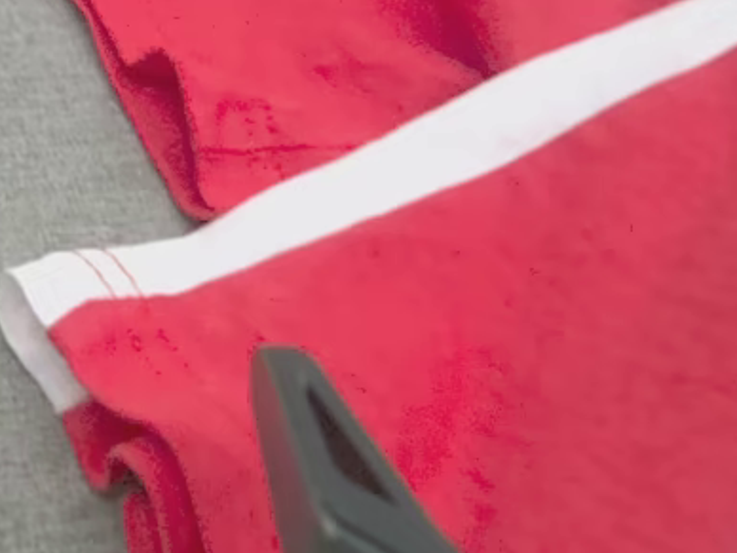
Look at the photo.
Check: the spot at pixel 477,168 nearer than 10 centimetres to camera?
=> no
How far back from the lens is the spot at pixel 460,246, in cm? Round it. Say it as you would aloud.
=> sixteen centimetres
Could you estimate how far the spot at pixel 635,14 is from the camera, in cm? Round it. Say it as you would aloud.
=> twenty-one centimetres
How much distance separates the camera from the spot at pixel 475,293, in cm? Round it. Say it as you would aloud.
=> sixteen centimetres
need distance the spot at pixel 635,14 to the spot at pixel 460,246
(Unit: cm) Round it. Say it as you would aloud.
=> seven centimetres
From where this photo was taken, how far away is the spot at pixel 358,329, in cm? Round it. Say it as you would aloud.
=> fifteen centimetres
